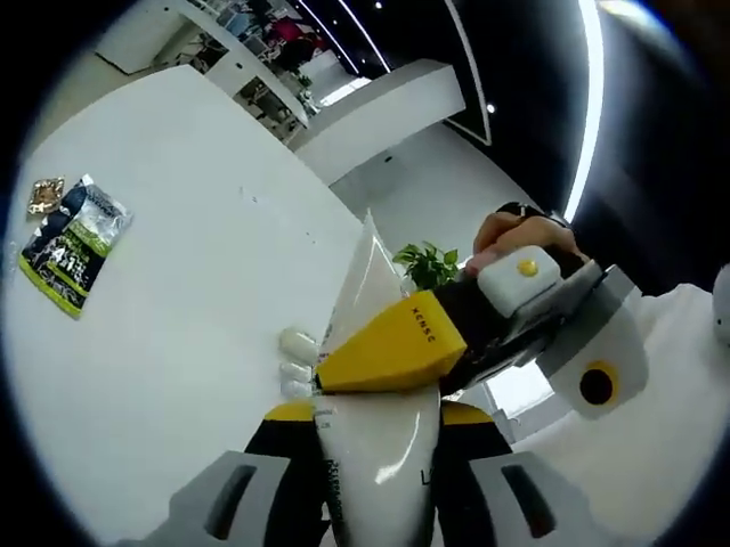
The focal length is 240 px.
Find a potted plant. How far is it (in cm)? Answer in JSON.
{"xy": [431, 267], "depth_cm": 106.8}
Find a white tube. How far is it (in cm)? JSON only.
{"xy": [379, 438], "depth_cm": 7.0}
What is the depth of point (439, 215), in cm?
278.6
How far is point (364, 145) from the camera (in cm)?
247.0
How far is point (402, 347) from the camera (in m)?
0.077
